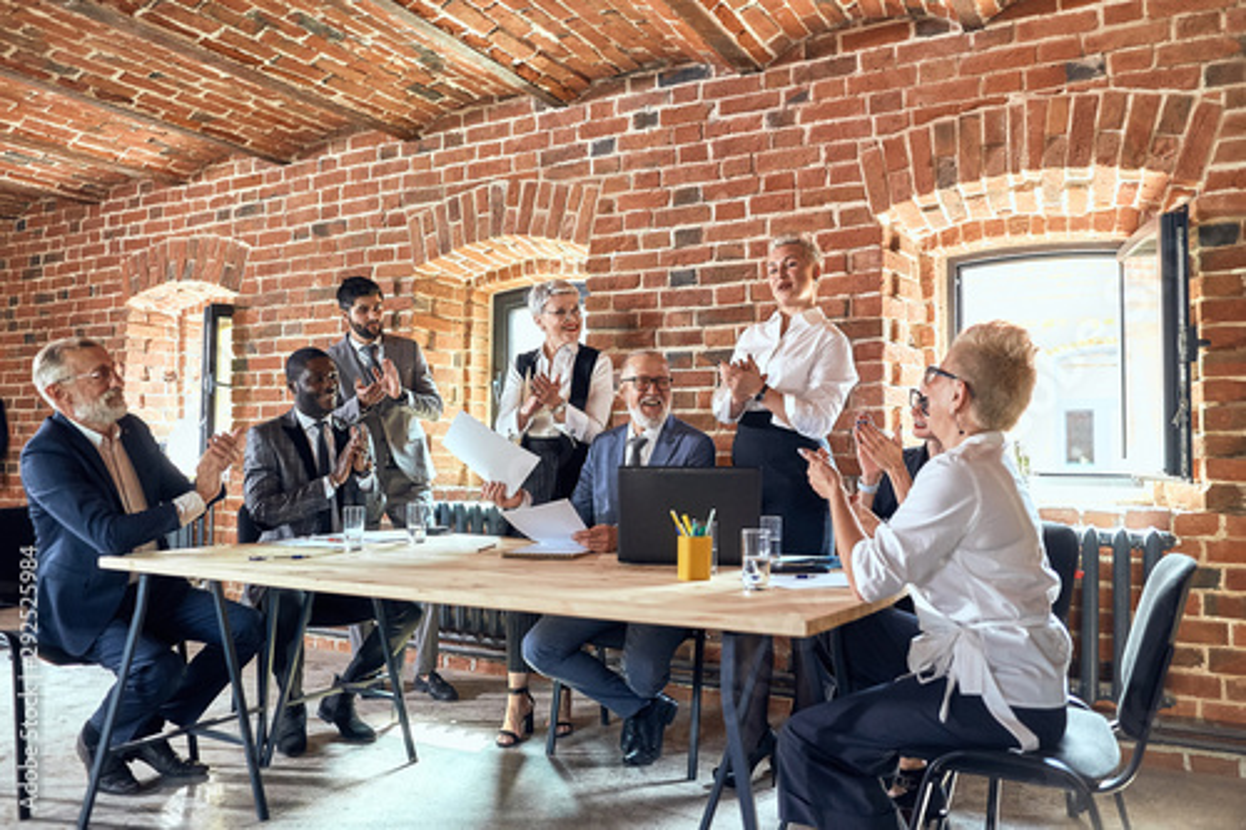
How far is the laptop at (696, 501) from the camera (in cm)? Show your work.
Edge pixels: (617, 515), (760, 515)
Physical size ≈ 36.8 cm
Size in pixels = 760 − 617 = 143 px
Focal length ≈ 960 px
Distance = focal length × physical size ÷ size in pixels = 960 × 36.8 ÷ 143 = 247.0 cm
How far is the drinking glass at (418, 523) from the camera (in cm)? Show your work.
Edge pixels: (418, 502), (416, 543)
Physical size ≈ 13.2 cm
Size in pixels = √((418 − 416)² + (543 − 502)²) = 41 px
Distance = focal length × physical size ÷ size in pixels = 960 × 13.2 ÷ 41 = 309.1 cm
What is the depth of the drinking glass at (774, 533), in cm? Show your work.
Edge pixels: (773, 515), (773, 556)
Physical size ≈ 10.6 cm
Size in pixels = 556 − 515 = 41 px
Distance = focal length × physical size ÷ size in pixels = 960 × 10.6 ÷ 41 = 248.2 cm
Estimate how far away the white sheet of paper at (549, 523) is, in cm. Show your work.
Edge pixels: (509, 523), (585, 524)
Physical size ≈ 23.0 cm
Size in pixels = √((585 − 509)² + (524 − 523)²) = 76 px
Distance = focal length × physical size ÷ size in pixels = 960 × 23.0 ÷ 76 = 290.5 cm
